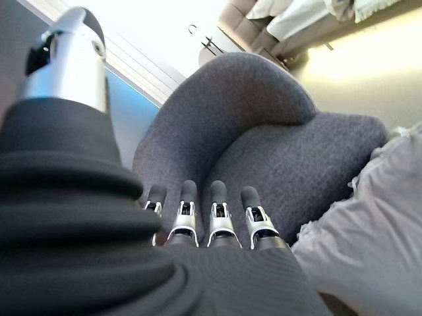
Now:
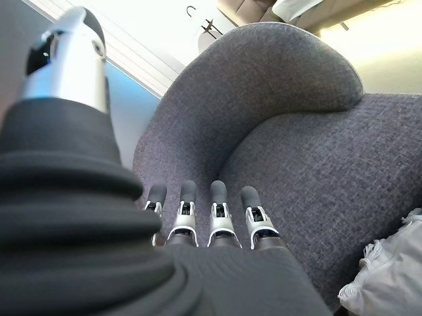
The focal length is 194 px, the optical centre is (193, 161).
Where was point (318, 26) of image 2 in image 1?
[306, 46]
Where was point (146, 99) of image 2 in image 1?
[146, 106]
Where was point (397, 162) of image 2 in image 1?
[326, 164]
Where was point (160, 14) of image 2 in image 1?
[164, 30]
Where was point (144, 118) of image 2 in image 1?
[144, 124]
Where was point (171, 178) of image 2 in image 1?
[165, 175]
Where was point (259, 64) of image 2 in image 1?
[239, 84]
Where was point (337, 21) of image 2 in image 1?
[322, 43]
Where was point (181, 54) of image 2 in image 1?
[181, 65]
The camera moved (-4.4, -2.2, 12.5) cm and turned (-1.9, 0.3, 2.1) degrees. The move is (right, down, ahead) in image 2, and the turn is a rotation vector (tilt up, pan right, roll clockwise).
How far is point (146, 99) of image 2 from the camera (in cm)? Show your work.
In image 1: (146, 106)
Lens distortion: small
Without the rotation = (146, 106) rotated by (1.9, -0.3, -2.1) degrees = (142, 101)
Parallax in x = 142 − 146 = -4 px, too small to triangulate
Depth ≈ 96.6 cm
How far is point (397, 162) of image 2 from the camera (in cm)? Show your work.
In image 1: (326, 164)
Lens distortion: too large to triangulate
Depth ≈ 32.3 cm
